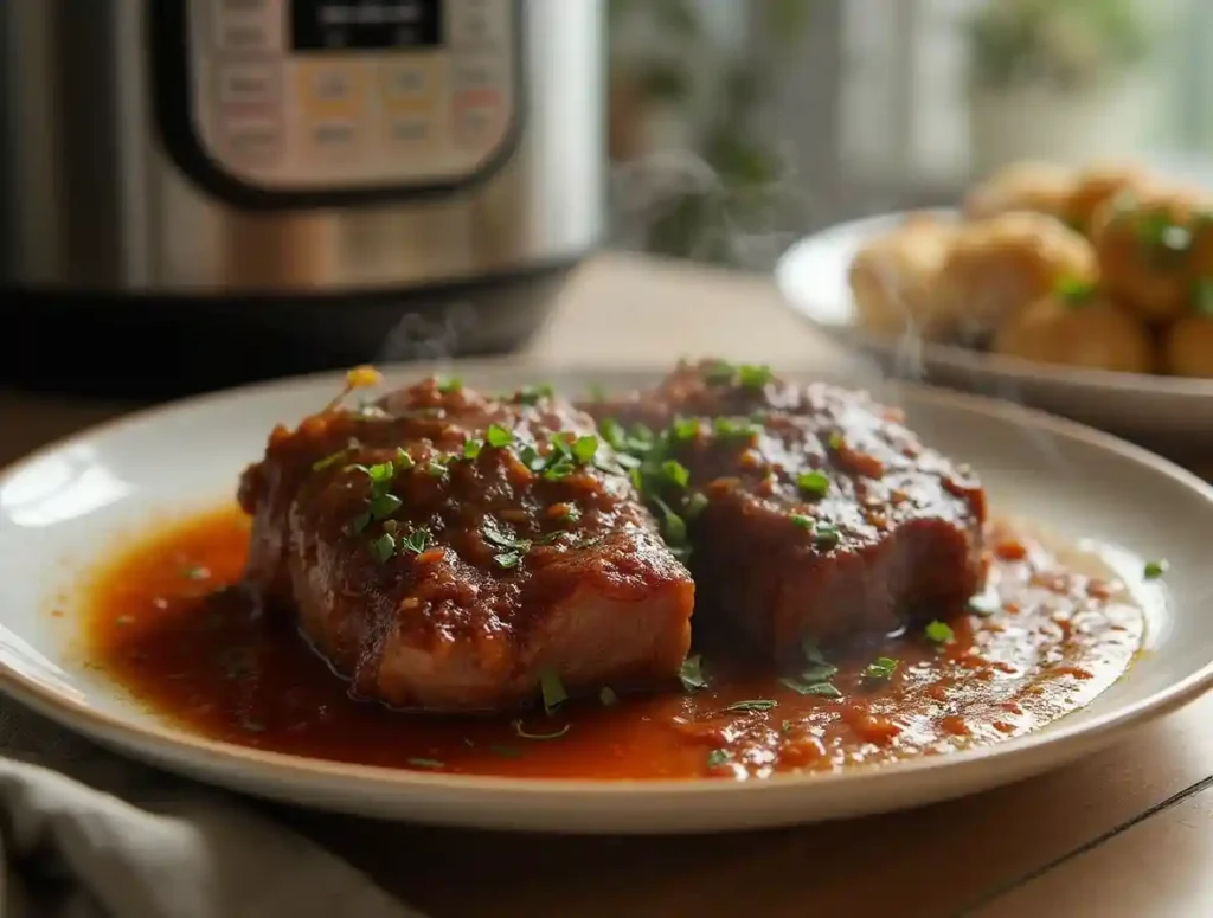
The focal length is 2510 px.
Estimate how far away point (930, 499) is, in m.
0.574
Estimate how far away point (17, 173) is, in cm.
71.4
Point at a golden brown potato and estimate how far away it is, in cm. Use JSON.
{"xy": [1009, 268], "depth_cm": 80.2}
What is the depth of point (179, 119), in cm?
70.5
